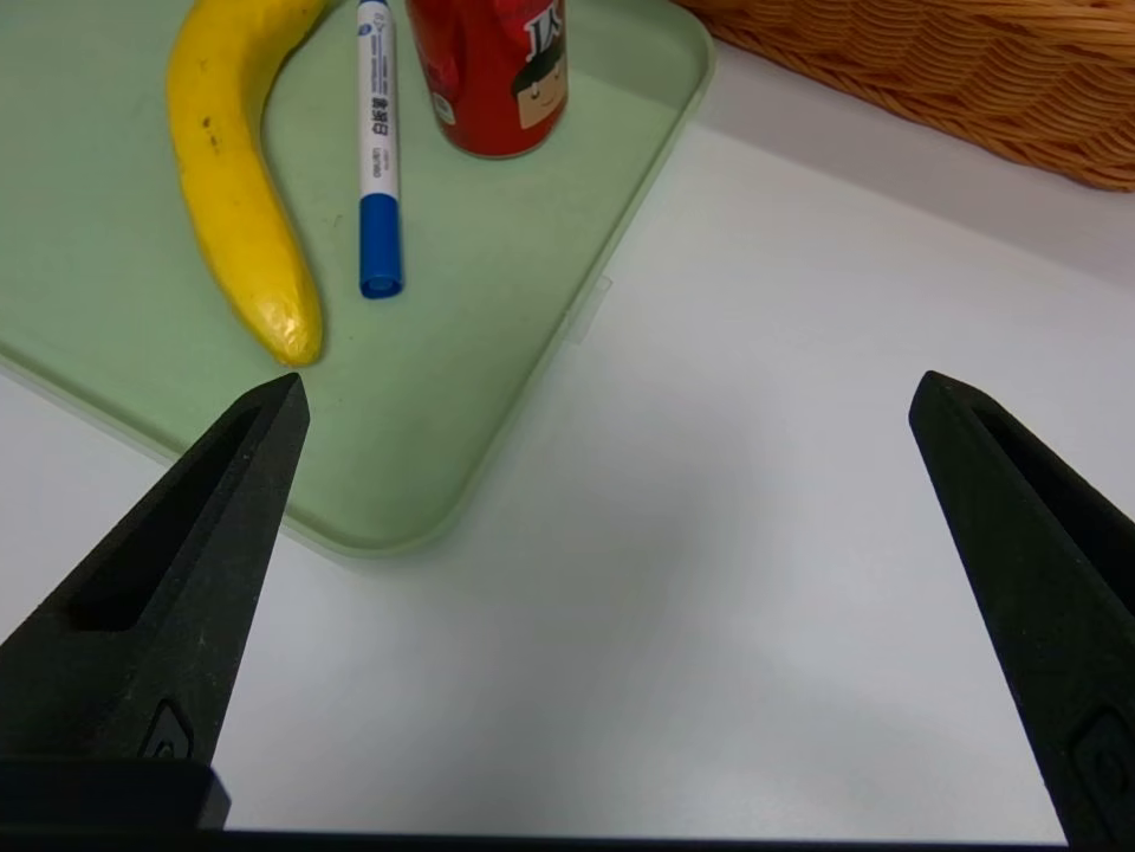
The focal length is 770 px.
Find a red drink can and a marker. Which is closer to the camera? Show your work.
Red drink can: pixel (490, 43), depth ≈ 26.0 cm
Marker: pixel (389, 244), depth ≈ 29.1 cm
Compare the depths: 26.0 < 29.1
Closer to the camera: red drink can
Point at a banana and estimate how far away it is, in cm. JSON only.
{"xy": [221, 60], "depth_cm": 29.5}
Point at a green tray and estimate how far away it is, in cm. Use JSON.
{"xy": [6, 223], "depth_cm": 31.5}
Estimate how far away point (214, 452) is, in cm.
9.5
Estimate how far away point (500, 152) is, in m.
0.311
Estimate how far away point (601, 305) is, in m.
0.294
